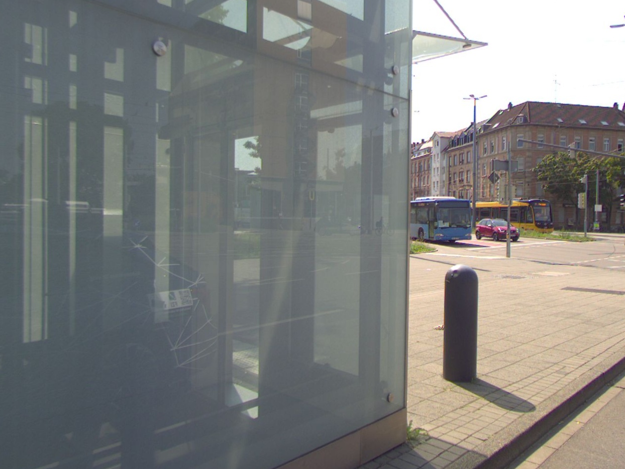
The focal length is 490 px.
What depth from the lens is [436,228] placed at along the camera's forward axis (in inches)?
1237

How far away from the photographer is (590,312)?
7670 mm

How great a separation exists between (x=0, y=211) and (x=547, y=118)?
82.5m

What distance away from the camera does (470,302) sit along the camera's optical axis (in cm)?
868

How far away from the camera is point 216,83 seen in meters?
2.14

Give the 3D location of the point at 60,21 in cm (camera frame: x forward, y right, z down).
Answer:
(166, -84, -69)

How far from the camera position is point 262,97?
7.43ft

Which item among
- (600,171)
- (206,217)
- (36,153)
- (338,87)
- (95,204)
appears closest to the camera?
(36,153)

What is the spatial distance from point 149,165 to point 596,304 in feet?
28.7

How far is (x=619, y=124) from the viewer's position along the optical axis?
247 ft

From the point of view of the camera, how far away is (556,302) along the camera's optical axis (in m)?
8.57

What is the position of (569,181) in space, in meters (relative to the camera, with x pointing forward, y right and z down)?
(65.54, 34.65, -6.89)

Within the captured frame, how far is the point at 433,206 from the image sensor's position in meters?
32.5

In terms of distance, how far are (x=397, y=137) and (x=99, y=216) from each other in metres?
1.83

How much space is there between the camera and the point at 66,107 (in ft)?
5.60

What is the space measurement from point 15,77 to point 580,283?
1249cm

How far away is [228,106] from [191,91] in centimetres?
20

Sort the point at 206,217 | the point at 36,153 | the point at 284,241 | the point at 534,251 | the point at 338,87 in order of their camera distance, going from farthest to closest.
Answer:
1. the point at 534,251
2. the point at 338,87
3. the point at 284,241
4. the point at 206,217
5. the point at 36,153

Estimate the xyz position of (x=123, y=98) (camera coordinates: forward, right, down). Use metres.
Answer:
(1.84, -0.70, -0.48)

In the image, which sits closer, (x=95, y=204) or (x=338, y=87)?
(x=95, y=204)

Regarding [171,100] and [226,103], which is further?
[226,103]

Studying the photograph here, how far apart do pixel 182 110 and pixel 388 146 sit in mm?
1370
